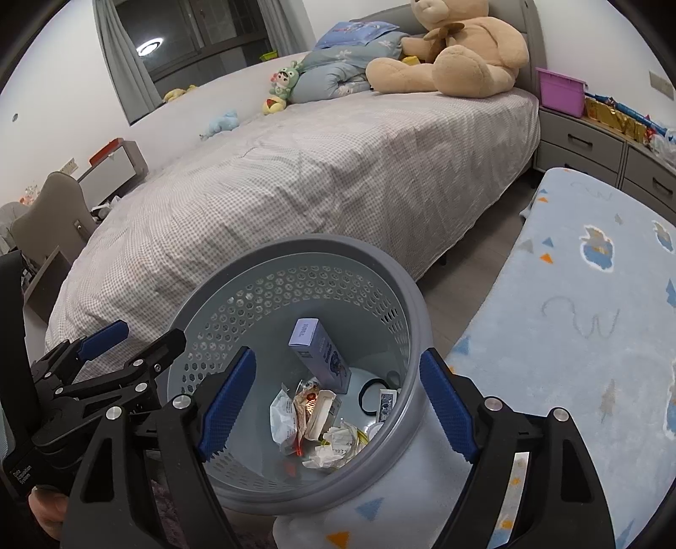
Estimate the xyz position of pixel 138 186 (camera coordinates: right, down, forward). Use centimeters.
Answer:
(-99.6, -48.0, 94.4)

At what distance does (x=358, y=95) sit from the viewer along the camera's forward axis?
0.956 metres

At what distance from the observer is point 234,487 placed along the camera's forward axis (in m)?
0.126

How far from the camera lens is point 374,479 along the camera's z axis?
0.121 meters

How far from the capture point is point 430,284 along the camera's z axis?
0.773 m

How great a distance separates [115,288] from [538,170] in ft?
5.599

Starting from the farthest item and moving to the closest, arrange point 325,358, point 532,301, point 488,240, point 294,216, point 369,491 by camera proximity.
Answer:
point 488,240 → point 294,216 → point 325,358 → point 532,301 → point 369,491

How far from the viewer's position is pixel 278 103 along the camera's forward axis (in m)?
1.259

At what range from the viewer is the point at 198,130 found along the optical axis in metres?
1.281

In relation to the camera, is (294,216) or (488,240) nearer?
(294,216)

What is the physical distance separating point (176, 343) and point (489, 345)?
0.737 ft

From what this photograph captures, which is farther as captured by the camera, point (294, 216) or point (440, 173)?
point (440, 173)

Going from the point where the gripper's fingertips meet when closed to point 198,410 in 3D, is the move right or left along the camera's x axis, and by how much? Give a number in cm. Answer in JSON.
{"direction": "left", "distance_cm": 4.9}

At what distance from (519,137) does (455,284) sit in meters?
0.623

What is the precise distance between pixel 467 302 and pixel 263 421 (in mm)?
624

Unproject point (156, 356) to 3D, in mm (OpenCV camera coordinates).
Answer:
(-109, 44, 123)

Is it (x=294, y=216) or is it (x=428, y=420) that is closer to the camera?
(x=428, y=420)

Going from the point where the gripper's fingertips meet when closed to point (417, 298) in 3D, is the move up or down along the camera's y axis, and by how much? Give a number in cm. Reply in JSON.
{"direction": "up", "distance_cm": 2.5}

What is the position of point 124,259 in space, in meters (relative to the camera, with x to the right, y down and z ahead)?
(-0.340, -0.038, 0.308)

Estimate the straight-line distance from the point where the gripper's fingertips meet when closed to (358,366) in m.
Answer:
0.304

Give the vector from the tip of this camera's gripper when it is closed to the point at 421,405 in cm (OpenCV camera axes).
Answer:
(4.8, 3.6, 0.7)

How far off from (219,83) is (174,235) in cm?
163.5

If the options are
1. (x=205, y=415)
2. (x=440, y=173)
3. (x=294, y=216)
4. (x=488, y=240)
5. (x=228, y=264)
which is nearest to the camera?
(x=205, y=415)

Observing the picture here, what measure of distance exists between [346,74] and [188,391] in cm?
144.3

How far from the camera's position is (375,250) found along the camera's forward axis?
0.230 meters

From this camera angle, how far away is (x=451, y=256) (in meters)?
0.828

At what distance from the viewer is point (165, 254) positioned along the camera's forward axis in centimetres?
30.9
